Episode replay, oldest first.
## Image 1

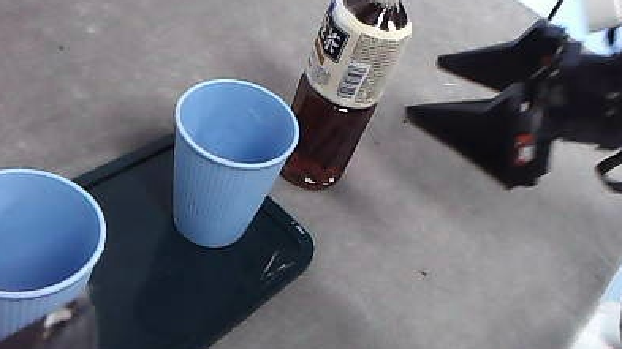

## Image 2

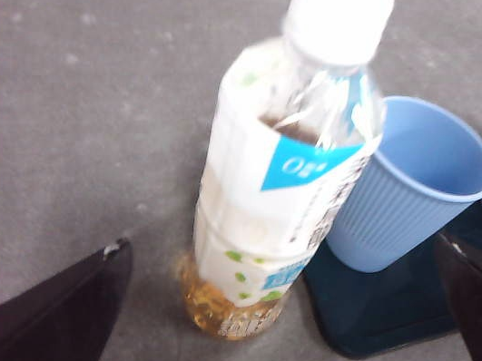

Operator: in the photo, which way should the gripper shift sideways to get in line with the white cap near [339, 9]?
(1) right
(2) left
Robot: (1) right
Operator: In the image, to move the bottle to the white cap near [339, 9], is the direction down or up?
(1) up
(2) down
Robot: (1) up
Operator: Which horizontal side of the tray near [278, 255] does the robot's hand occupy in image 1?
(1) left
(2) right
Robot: (2) right
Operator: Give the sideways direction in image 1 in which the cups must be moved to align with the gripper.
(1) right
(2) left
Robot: (1) right
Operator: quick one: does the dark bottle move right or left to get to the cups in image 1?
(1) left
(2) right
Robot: (1) left
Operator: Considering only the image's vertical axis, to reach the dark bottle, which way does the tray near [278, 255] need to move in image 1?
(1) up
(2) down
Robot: (1) up
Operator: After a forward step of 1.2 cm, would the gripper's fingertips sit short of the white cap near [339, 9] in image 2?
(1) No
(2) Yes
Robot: (2) Yes
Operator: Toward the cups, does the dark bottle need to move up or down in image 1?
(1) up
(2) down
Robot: (2) down
